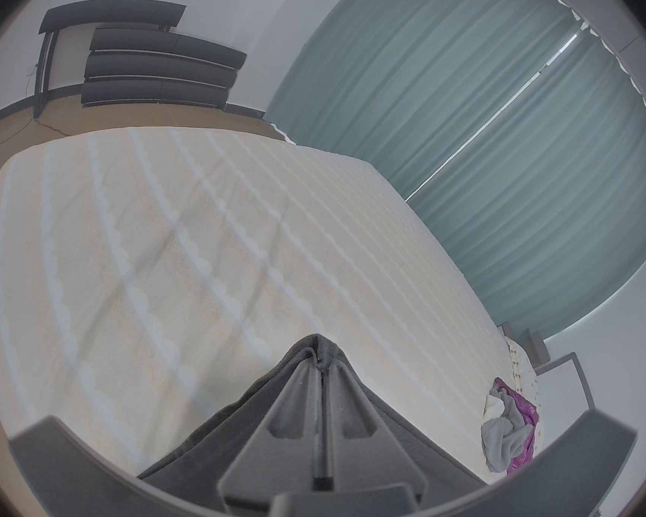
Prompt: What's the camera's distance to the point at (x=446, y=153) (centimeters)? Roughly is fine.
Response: 110

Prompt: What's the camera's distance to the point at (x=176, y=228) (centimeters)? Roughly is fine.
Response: 20

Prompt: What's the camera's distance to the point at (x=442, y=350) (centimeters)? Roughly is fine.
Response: 39

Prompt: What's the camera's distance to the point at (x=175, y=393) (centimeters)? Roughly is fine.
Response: 12

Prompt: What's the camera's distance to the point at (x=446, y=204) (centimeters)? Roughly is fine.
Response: 122

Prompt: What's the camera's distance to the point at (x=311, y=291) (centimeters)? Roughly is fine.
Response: 27

